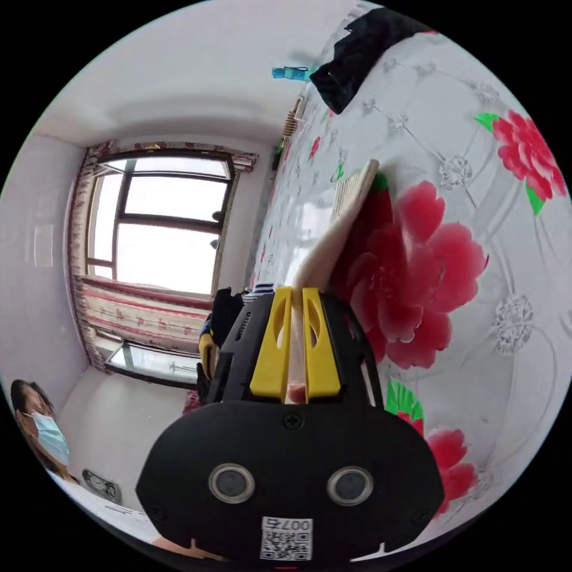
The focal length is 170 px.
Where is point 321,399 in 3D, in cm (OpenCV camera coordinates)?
(1.4, 4.3, 5.8)

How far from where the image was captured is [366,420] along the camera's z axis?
0.04 metres

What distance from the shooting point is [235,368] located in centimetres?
6.6

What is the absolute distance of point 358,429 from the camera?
0.04 metres

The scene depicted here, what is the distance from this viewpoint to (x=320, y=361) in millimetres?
69

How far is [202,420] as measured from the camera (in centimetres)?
4.2

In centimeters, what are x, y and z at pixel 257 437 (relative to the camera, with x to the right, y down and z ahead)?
(-0.9, 4.5, 3.9)

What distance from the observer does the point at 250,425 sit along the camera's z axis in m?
0.04

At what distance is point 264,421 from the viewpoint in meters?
0.04

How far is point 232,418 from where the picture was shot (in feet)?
0.14

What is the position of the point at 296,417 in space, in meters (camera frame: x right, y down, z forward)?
(0.003, 0.041, 0.046)

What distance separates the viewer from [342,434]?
39 millimetres
